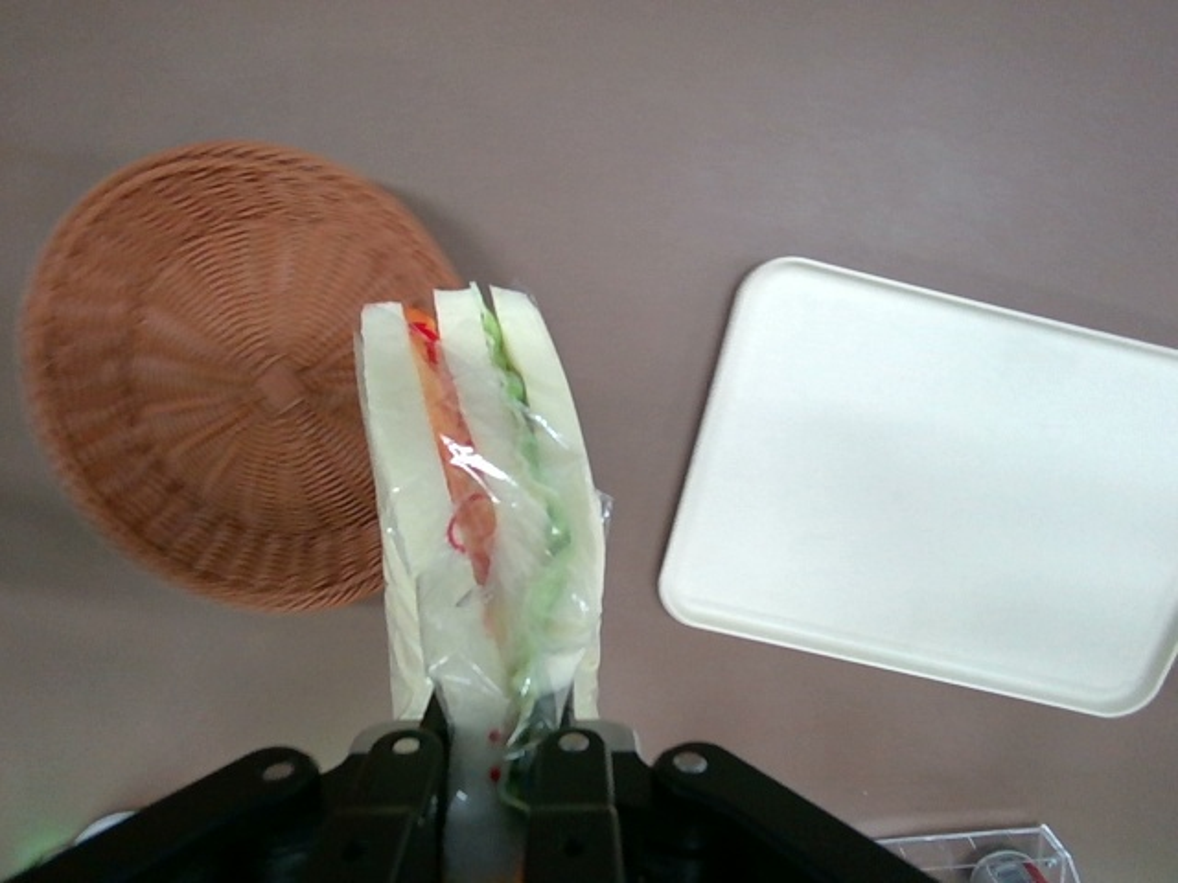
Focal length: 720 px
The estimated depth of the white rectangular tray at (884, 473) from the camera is 0.495 metres.
